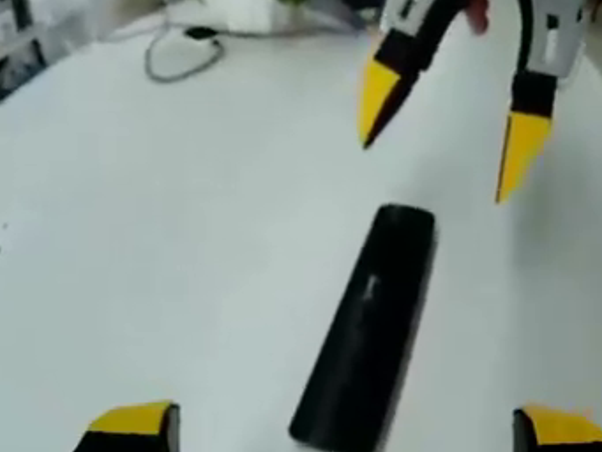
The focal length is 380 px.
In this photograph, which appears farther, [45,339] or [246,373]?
[45,339]

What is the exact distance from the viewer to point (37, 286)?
0.241m

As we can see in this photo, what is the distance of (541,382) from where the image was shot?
0.500 feet

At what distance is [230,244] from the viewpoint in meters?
0.248

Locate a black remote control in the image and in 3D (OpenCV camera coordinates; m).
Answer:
(366, 329), at (0.032, 0.052, 0.180)

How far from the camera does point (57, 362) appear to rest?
0.639ft

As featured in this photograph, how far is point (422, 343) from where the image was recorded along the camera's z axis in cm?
18.2

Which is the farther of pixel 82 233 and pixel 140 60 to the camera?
pixel 140 60

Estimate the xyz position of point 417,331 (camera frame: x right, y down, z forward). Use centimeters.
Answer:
(6.1, 5.6, 18.8)

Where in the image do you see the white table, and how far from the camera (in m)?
(120, 226), 0.275 m

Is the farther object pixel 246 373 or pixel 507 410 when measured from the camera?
pixel 246 373

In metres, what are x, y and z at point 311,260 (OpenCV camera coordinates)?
(0.006, 0.021, 0.230)

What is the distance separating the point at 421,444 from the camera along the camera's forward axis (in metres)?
0.146

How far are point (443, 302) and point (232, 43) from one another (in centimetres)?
54.5

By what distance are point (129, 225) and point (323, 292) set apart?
165 mm

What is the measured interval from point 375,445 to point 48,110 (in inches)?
25.98

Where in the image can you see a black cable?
(196, 37)

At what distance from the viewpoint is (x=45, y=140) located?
425 mm

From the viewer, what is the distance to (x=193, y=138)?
0.352m

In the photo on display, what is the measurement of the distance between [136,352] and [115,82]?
0.495m
